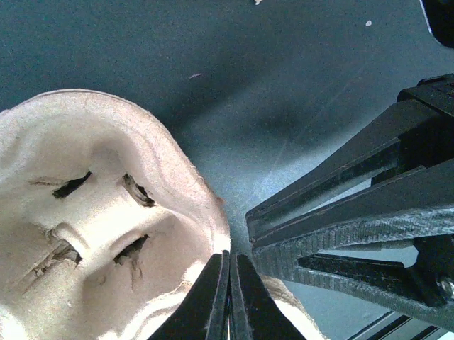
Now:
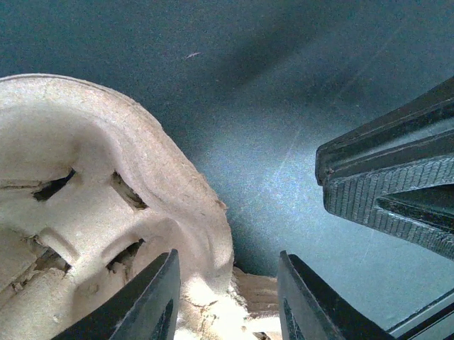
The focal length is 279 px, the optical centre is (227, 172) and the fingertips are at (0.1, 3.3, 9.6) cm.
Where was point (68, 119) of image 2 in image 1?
[97, 126]
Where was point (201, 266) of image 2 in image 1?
[202, 254]
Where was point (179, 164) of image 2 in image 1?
[188, 165]
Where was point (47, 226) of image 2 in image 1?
[63, 221]
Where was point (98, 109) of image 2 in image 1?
[126, 118]
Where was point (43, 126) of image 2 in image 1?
[75, 131]
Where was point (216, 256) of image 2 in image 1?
[216, 243]
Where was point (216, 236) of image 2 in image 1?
[217, 226]
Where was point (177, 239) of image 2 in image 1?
[179, 234]
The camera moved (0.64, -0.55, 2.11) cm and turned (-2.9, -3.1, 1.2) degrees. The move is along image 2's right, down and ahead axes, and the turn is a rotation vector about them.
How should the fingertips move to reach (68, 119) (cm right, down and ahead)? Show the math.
In image 1: (97, 126)
Lens distortion: small
With the camera's turn undone = (97, 126) rotated by (2.9, 3.1, -1.2) degrees = (113, 115)
Parallax in x = 113 − 68 = 45 px
Pixels from centre = 113 − 227 = -114 px
Depth = (focal length × move right − pixels from centre × move ahead) / parallax = (279 × 0.64 − (-114) × 2.11) / 45 = (178.56 − (-240.54)) / 45 = 419.1 / 45 = 9.3 cm
Right of the camera = (x − centre x) × depth / focal length = (68 − 227) × 9.3 / 279 = -5.3 cm
Down from the camera = (y − centre y) × depth / focal length = (119 − 172) × 9.3 / 279 = -1.8 cm
From the fingertips = (right, down, depth) − fingertips = (-5.3, -1.8, 9.3) − (0.1, 3.3, 9.6) = (-5.4, -5.1, -0.3) cm
Between the fingers? no
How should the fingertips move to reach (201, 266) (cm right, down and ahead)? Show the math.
In image 1: (202, 254)
Lens distortion: small
With the camera's turn undone = (202, 254) rotated by (2.9, 3.1, -1.2) degrees = (219, 239)
Parallax in y = 239 − 266 = -27 px
Pixels from centre = 239 − 172 = 67 px
Depth = (focal length × move down − pixels from centre × move ahead) / parallax = (279 × (-0.55) − 67 × 2.11) / (-27) = (-153.45 − 141.37) / (-27) = -294.82 / (-27) = 10.9 cm
Right of the camera = (x − centre x) × depth / focal length = (201 − 227) × 10.9 / 279 = -1.0 cm
Down from the camera = (y − centre y) × depth / focal length = (266 − 172) × 10.9 / 279 = 3.7 cm
From the fingertips = (right, down, depth) − fingertips = (-1.0, 3.7, 10.9) − (0.1, 3.3, 9.6) = (-1.1, 0.4, 1.3) cm
Between the fingers? maybe
